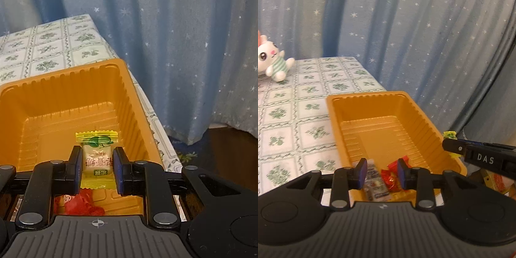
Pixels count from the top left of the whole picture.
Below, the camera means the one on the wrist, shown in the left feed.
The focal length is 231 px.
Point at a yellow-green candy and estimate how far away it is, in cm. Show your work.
Position in the image: (97, 156)
Edge pixels: (97, 130), (97, 189)
Size in pixels = 189 - 130 = 59 px
Physical size: about 3.6 cm
Distance = focal length * physical size / size in pixels = 231 * 3.6 / 59 = 14.1 cm
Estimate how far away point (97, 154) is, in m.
0.133
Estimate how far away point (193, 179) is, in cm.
7.8
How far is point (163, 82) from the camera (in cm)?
90.8
